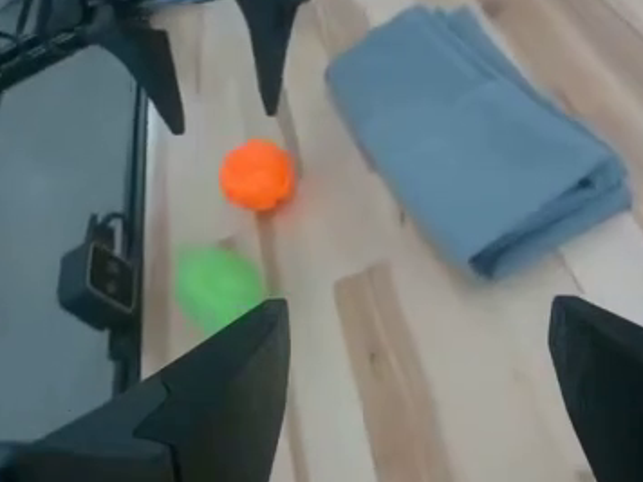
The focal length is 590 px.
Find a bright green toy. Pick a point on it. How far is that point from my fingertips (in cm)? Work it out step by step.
Where the fingertips would meet: at (422, 317), depth: about 10.9 cm
Bright green toy: at (221, 289), depth: about 34.8 cm
Forward = object depth - fingertip depth = 34.8 - 10.9 = 23.9 cm
Right of the fingertips: about -9.6 cm
Down from the fingertips: about 2.4 cm
Distance = sqrt(forward^2 + right^2 + down^2) = sqrt(23.9^2 + (-9.6)^2 + 2.4^2) = 25.9 cm
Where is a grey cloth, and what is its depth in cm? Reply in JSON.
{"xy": [497, 168], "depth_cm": 34.4}
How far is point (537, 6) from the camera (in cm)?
45.8
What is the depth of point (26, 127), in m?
2.560
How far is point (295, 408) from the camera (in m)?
0.331
